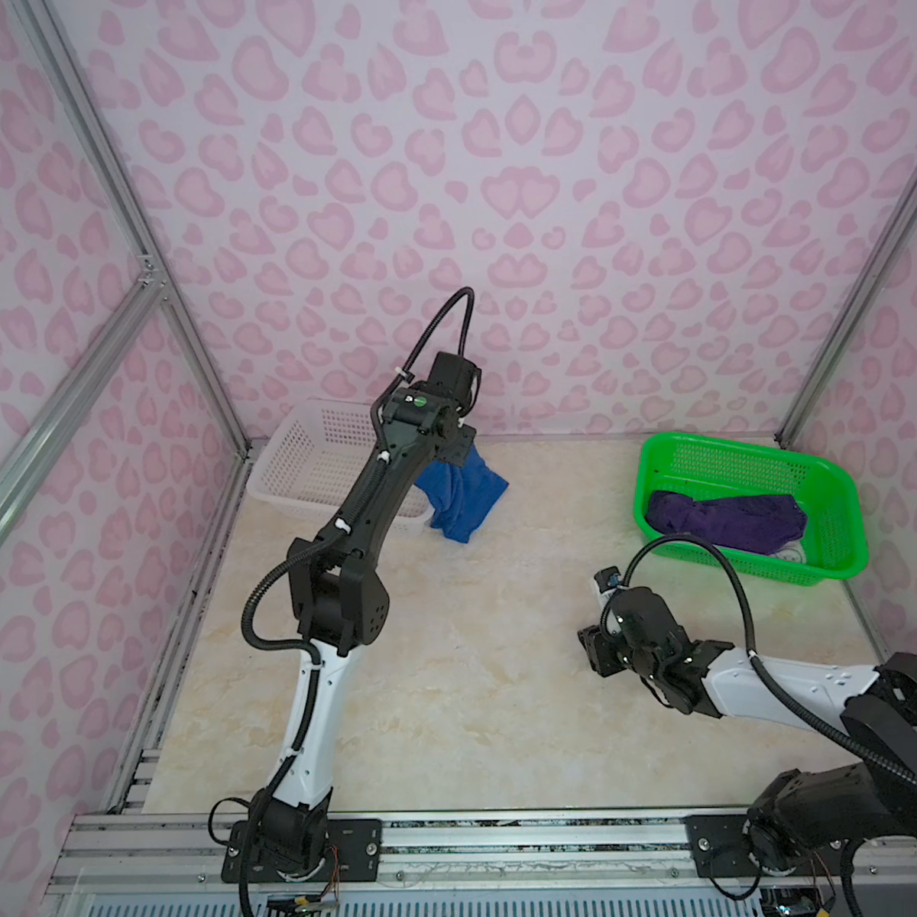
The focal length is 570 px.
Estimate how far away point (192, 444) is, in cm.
109.8
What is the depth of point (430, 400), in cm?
70.5
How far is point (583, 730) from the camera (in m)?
0.85
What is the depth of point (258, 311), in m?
1.03
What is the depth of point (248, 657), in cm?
92.4
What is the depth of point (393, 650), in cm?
93.2
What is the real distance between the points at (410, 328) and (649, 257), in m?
0.44
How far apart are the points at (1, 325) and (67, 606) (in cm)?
36.5
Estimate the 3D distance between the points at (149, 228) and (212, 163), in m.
0.15
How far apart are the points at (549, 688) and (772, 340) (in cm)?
76.7
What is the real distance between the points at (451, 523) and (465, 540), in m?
0.05
